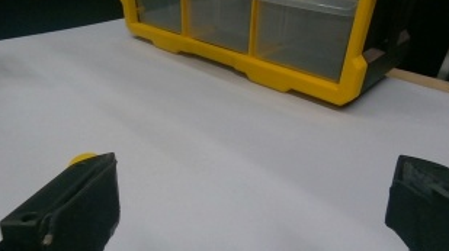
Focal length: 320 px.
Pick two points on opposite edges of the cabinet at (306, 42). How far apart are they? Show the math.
Actual span ≈ 35.6 cm
Opposite edges: (150, 42), (409, 42)
Span in the image = 409 − 150 = 259 px
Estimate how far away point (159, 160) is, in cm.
25.7
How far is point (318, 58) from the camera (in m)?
0.327
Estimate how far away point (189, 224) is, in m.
0.202
